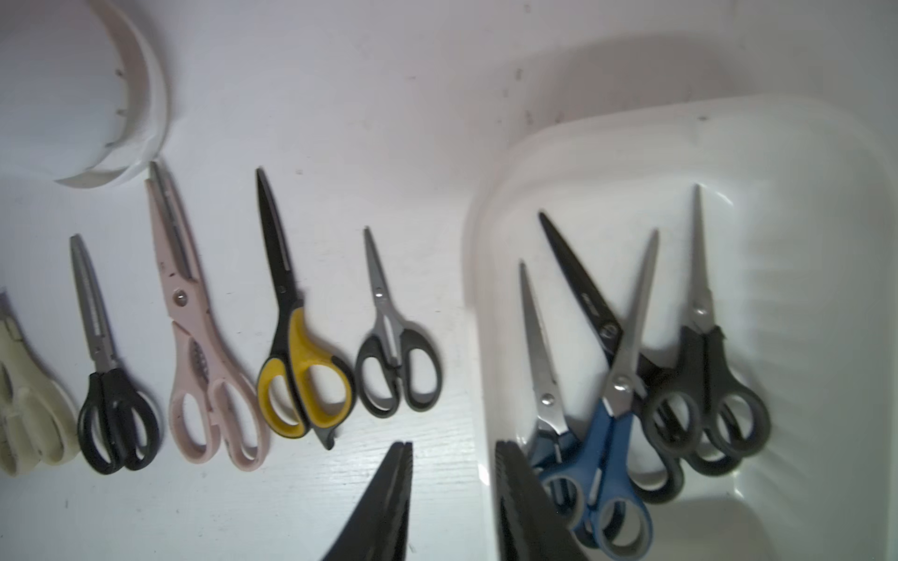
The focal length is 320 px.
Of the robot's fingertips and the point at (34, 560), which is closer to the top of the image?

The robot's fingertips.

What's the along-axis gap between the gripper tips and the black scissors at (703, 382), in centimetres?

6.9 cm.

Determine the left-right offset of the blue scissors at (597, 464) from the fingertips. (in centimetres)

8.5 cm right.

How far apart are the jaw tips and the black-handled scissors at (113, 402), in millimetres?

291 mm.

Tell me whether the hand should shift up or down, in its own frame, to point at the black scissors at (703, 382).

Down.

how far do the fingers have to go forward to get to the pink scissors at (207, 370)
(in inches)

4.5 in.

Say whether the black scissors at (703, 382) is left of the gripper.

No.

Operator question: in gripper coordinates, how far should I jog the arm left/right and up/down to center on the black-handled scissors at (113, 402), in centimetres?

25.2 cm left, 9.5 cm down.

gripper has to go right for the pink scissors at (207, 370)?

No.

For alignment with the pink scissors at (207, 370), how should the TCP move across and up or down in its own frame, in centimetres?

17.8 cm left, 7.2 cm down.

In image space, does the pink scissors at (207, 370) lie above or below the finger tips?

Above.

